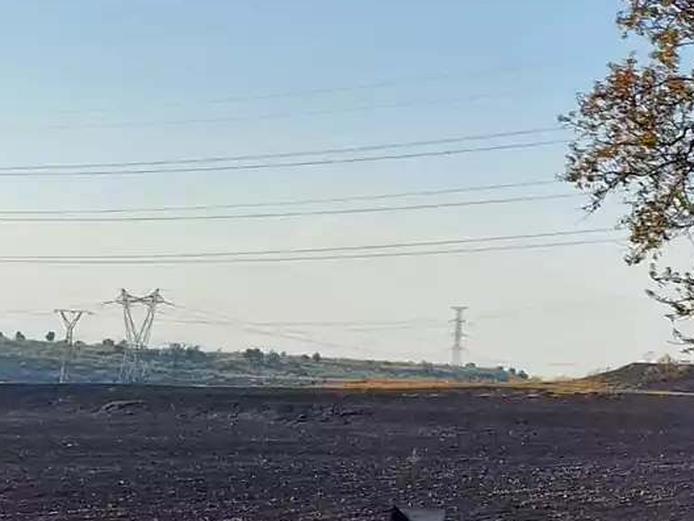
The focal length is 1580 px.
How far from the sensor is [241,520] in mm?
31976

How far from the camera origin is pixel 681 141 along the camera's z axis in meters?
13.1

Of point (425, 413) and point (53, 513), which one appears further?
point (425, 413)

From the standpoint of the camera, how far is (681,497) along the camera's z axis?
3511 cm

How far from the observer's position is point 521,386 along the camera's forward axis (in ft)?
221

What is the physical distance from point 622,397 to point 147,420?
16.7 meters

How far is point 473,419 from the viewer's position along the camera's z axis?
4994 centimetres

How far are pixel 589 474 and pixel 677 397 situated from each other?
18.8 m

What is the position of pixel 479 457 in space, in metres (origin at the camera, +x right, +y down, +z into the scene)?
(3.42, 5.12, 41.42)

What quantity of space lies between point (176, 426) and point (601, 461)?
14.7 m

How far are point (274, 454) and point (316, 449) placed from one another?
5.87 feet

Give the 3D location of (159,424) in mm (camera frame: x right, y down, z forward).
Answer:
(-5968, 5220, 50082)

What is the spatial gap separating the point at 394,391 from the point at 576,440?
1589cm

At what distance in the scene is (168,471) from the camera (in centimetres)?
3888

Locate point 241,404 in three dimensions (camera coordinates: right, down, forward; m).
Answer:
(-3.66, 4.98, 54.55)

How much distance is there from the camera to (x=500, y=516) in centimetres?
3279

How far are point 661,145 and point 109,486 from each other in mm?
25489

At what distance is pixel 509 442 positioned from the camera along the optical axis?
4433cm

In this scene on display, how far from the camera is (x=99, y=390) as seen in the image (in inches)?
2290
